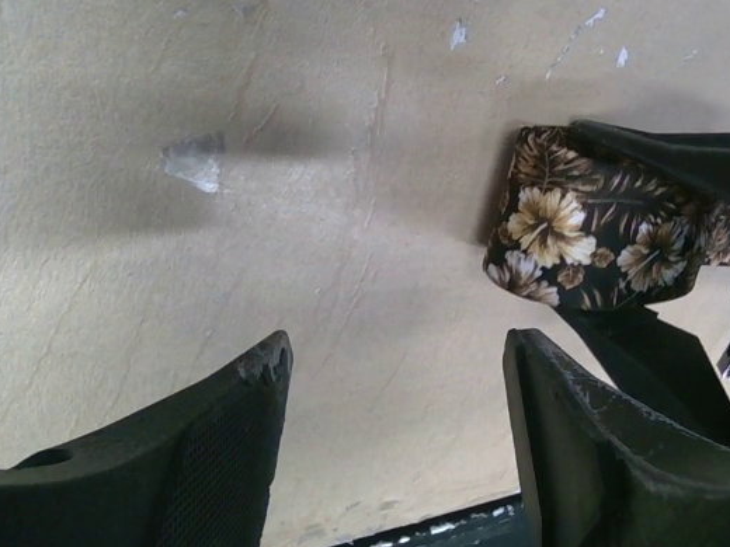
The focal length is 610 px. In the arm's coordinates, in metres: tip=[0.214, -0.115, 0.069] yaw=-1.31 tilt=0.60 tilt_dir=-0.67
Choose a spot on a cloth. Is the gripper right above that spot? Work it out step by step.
Cloth: at (608, 236)
Going straight down, the gripper lands at: (326, 241)
Gap right in the picture ≈ 0.077 m
Gap up in the picture ≈ 0.003 m
Picture right, in the arm's axes = (cos(yaw), sin(yaw)) = (cos(-1.31), sin(-1.31)) = (0.258, -0.966)
Picture up, in the arm's axes = (-sin(yaw), cos(yaw)) = (0.966, 0.258)
Move = gap right × picture right + gap up × picture up = 0.077 × (0.258, -0.966) + 0.003 × (0.966, 0.258) = (0.023, -0.074) m
Goal = tip + move = (0.214, -0.115) + (0.023, -0.074) = (0.237, -0.189) m
Length of the move = √(0.023² + (-0.074)²) = 0.077 m
Lined up (within 0.02 m)? 0.077 ≥ 0.02, so no
